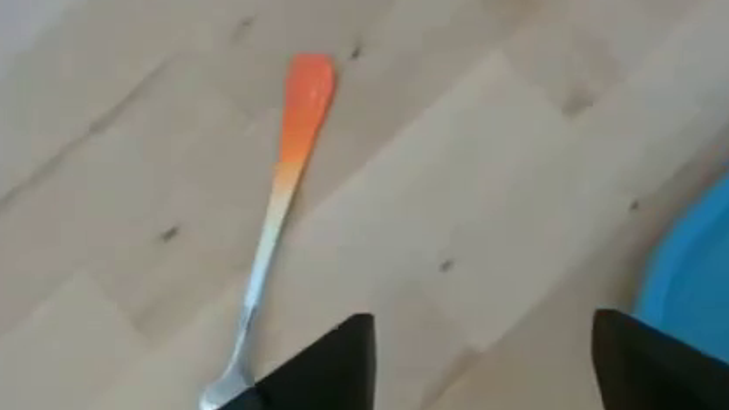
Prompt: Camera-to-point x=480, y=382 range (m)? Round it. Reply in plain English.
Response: Point x=480, y=382 appears at a camera distance of 0.22m.

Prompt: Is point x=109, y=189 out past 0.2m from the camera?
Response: yes

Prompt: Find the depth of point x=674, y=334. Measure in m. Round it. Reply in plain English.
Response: The camera's distance to point x=674, y=334 comes out to 0.22m.

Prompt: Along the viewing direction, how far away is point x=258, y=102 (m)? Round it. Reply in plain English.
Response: The range from the camera to point x=258, y=102 is 0.26m.

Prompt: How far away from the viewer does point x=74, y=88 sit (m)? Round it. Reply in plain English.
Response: Along the camera's viewing axis, point x=74, y=88 is 0.27m out.

